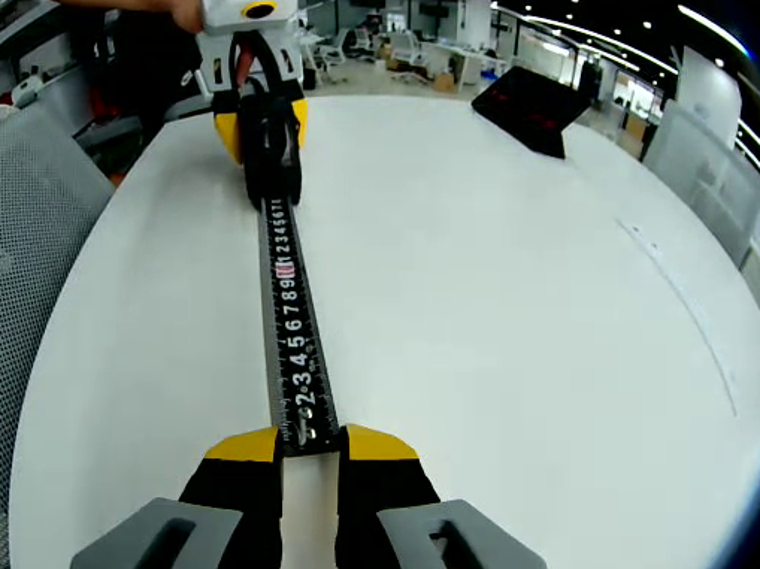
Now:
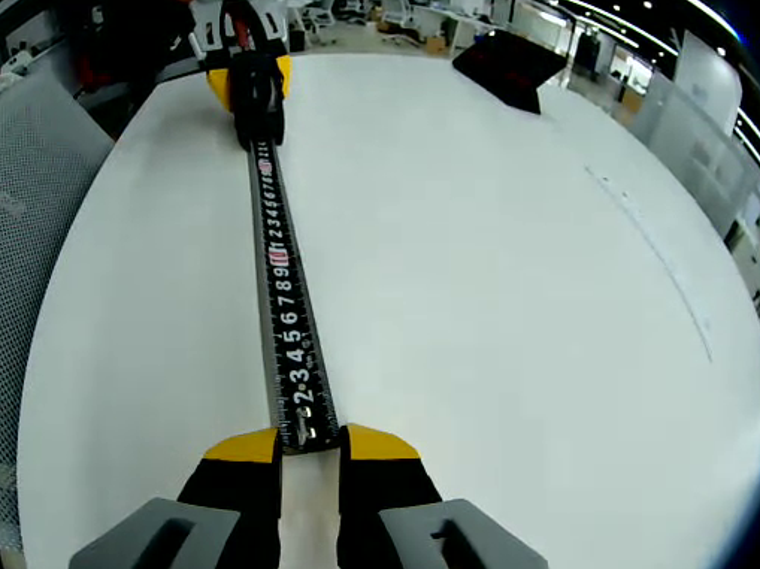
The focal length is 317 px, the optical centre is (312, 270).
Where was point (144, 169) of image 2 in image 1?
[146, 220]
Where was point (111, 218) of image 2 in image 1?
[106, 282]
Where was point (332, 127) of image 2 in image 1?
[352, 182]
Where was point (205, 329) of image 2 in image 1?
[210, 437]
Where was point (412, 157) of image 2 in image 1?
[443, 219]
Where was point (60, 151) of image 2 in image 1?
[56, 195]
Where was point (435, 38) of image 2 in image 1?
[443, 75]
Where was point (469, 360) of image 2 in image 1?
[509, 468]
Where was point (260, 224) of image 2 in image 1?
[274, 310]
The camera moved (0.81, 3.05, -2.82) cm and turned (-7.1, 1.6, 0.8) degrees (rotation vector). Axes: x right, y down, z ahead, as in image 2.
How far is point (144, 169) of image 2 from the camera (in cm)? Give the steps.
Same point in image 1: (146, 220)
Lens distortion: too large to triangulate
Estimated depth ≈ 27.8 cm
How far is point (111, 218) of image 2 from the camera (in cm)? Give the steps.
Same point in image 1: (106, 282)
Lens distortion: too large to triangulate
Estimated depth ≈ 23.1 cm
